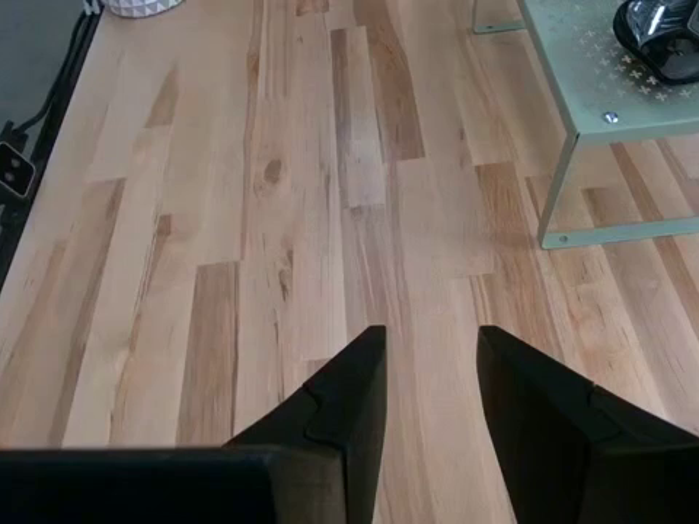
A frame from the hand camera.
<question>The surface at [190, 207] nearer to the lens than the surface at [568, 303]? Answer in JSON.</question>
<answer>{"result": false}</answer>
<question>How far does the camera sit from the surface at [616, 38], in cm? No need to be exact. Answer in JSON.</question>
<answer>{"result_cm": 31}</answer>
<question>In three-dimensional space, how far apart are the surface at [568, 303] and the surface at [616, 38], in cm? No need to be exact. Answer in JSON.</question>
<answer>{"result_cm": 19}</answer>
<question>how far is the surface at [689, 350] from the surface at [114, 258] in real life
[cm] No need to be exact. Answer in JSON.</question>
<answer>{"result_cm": 49}</answer>
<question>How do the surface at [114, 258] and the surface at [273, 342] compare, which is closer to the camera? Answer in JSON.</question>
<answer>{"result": "surface at [273, 342]"}</answer>
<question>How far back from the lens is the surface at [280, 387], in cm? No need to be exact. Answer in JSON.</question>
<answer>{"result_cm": 36}</answer>
